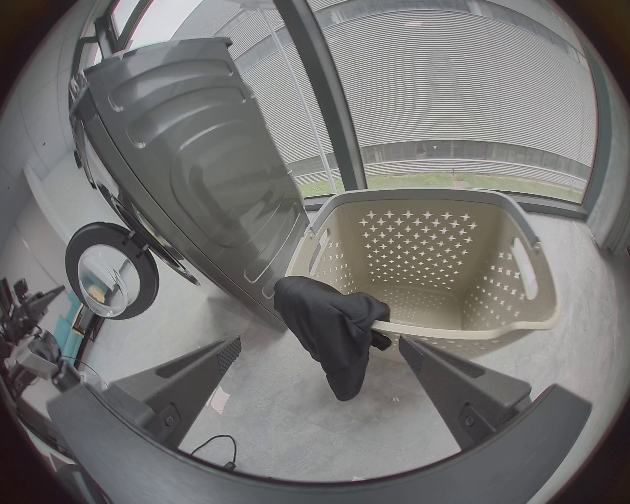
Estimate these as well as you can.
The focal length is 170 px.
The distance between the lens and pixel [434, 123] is 50.3 cm.
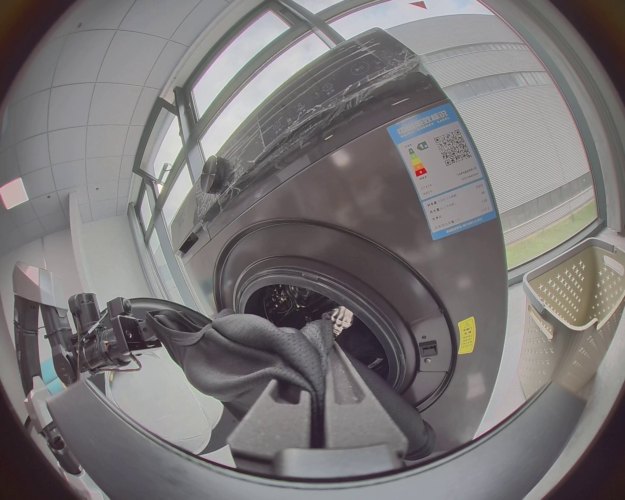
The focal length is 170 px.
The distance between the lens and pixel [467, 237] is 11.7 cm.
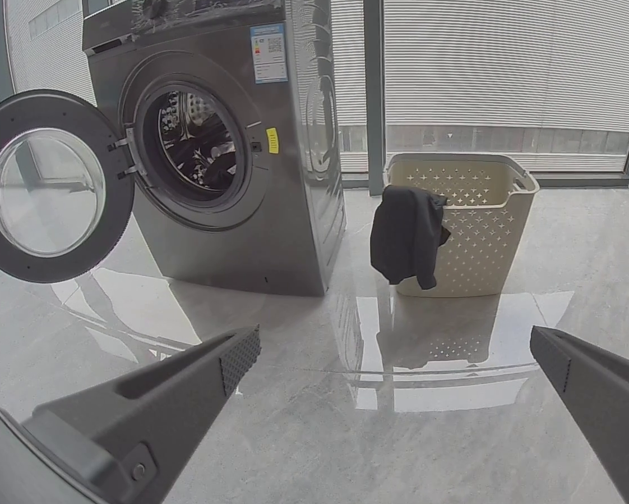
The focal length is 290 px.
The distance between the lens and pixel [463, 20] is 82.3 cm.
